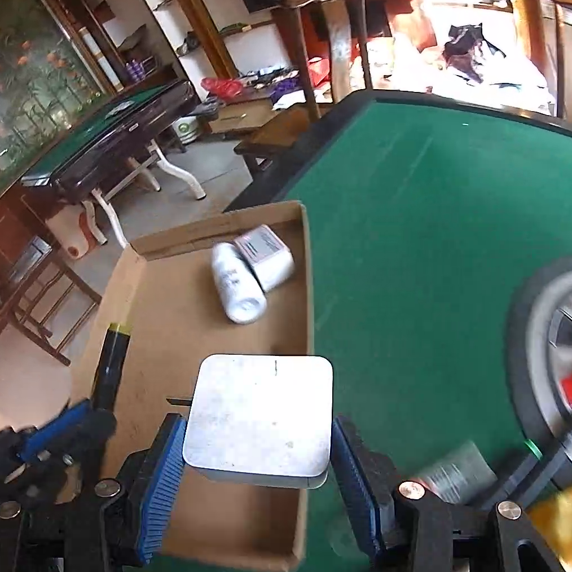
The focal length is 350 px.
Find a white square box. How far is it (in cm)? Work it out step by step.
Pixel: (262, 414)
Opposite edges: (189, 416), (331, 423)
Size in the image = √((331 - 189)² + (423 - 416)²) = 142 px
Real size ≈ 4.8 cm
Distance = focal length · real size / size in the image = 350 · 4.8 / 142 = 11.8 cm
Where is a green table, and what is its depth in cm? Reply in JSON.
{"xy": [431, 236], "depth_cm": 28.4}
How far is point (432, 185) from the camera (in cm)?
32.0
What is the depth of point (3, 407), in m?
1.679
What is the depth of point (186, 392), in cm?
27.3
